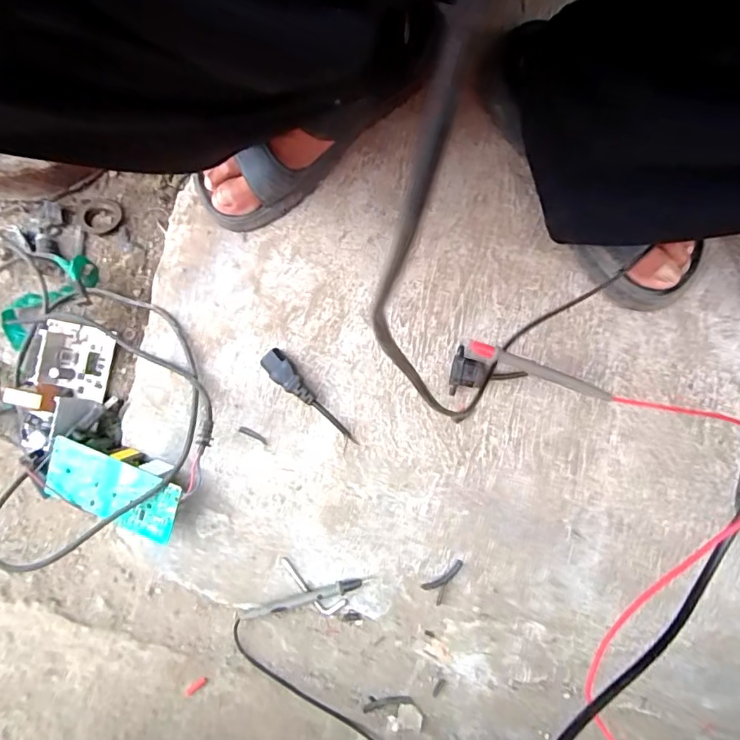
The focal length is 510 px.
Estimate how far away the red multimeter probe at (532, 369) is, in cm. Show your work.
Edge pixels: (450, 379), (613, 395)
Physical size ≈ 14.9 cm
Apparent size = √((613 - 450)² + (395 - 379)²) = 164 px
Distance from the camera = focal length · physical size / apparent size = 510 · 14.9 / 164 = 46.3 cm
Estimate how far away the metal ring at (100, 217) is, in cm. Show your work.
Edge pixels: (76, 217), (124, 217)
Physical size ≈ 5.6 cm
Apparent size = 124 - 76 = 48 px
Distance from the camera = focal length · physical size / apparent size = 510 · 5.6 / 48 = 59.5 cm
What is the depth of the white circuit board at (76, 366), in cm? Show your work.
Edge pixels: (36, 335), (115, 352)
Physical size ≈ 9.0 cm
Apparent size = √((115 - 36)² + (352 - 335)²) = 81 px
Distance from the camera = focal length · physical size / apparent size = 510 · 9.0 / 81 = 56.7 cm
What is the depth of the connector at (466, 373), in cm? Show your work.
Edge pixels: (463, 345), (451, 395)
Physical size ≈ 4.9 cm
Apparent size = √((463 - 451)² + (395 - 345)²) = 51 px
Distance from the camera = focal length · physical size / apparent size = 510 · 4.9 / 51 = 49.0 cm
